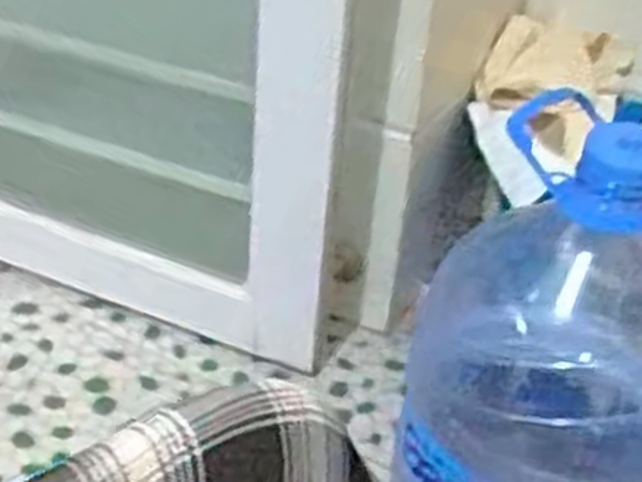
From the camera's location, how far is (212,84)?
1037mm

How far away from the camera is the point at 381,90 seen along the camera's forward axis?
1.022m

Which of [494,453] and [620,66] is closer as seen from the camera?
[494,453]

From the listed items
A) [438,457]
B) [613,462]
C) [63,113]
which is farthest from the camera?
[63,113]

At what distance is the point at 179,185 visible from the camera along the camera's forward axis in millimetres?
1140

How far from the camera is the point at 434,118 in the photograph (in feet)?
3.861

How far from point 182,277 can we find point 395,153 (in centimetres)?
28.1

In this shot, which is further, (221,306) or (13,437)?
(221,306)

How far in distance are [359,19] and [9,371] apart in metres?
0.554

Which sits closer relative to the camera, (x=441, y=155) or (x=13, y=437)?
(x=13, y=437)

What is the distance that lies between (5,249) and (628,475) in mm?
832

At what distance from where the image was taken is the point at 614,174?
72.8 centimetres

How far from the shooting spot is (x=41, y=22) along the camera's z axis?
1098 millimetres

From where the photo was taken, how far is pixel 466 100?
3.912ft

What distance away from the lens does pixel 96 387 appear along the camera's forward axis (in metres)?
1.141

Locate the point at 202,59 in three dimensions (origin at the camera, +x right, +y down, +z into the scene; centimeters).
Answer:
(-11.8, -17.9, 102.0)

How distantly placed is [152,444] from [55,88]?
2.468ft

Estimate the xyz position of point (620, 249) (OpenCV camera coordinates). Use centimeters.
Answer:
(26.2, 0.7, 90.6)

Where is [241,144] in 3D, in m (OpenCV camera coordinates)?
(-0.083, -0.100, 1.080)

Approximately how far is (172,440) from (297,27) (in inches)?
22.87

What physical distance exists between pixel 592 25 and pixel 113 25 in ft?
1.813

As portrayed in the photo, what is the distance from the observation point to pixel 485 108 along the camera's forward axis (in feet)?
3.733

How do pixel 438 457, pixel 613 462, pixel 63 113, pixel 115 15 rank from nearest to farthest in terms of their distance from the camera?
pixel 613 462 → pixel 438 457 → pixel 115 15 → pixel 63 113
